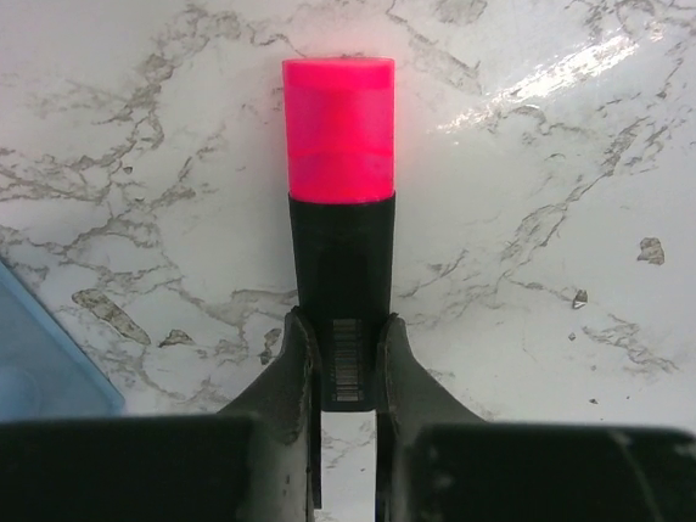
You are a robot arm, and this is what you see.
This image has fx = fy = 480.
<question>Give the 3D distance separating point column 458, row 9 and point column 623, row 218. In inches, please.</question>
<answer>3.0</answer>
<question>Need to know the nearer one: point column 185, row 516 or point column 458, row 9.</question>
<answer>point column 185, row 516</answer>
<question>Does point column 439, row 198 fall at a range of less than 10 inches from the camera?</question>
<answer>Yes.</answer>
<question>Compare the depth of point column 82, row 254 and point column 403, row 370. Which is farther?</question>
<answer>point column 82, row 254</answer>
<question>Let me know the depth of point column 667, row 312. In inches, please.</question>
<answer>5.9</answer>
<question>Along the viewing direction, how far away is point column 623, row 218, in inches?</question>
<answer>5.4</answer>
